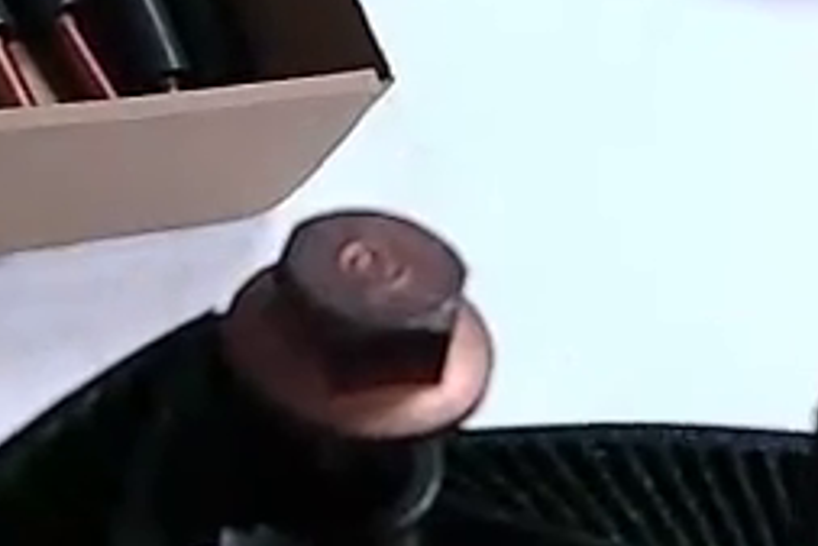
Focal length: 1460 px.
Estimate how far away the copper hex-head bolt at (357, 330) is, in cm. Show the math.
True size ≈ 1.7 cm
Edge pixels: (357, 214), (357, 437)
Apparent size = 437 − 214 = 223 px
Depth = focal length × true size ÷ apparent size = 1460 × 1.7 ÷ 223 = 11.1 cm
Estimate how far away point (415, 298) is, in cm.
10.6
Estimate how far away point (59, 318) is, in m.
0.37
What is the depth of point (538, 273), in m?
0.45
